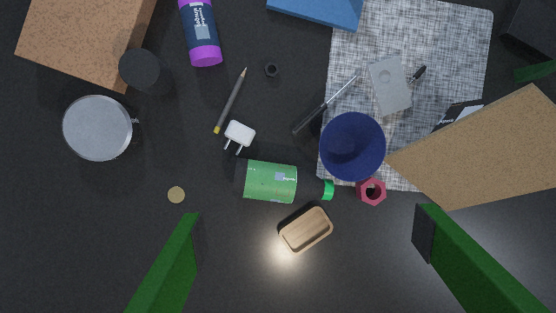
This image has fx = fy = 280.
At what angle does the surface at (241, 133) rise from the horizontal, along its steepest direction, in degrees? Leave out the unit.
0
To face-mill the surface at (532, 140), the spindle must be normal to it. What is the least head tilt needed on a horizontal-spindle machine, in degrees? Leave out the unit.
33
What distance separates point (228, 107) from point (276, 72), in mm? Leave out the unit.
85
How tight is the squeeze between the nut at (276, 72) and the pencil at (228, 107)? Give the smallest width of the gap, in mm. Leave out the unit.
25
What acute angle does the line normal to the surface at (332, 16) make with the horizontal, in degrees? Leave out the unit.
90
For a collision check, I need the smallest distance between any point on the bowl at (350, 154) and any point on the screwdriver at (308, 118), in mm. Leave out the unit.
28
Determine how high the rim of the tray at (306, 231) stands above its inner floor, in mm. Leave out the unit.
8
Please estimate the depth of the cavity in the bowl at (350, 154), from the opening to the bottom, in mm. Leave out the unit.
46
